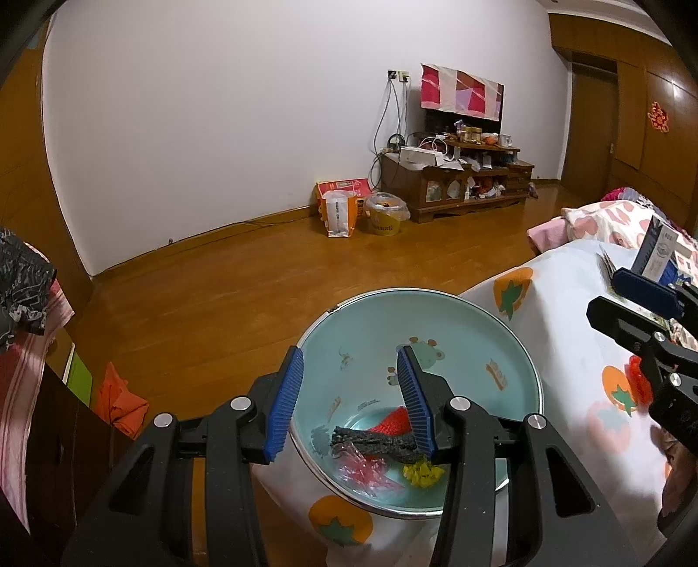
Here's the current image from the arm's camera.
- Point to the dark grey strip, then give the depth in feet. If it isn't there, say "n/a".
- [371, 440], 1.0 feet
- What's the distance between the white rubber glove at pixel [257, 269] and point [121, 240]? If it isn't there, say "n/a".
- n/a
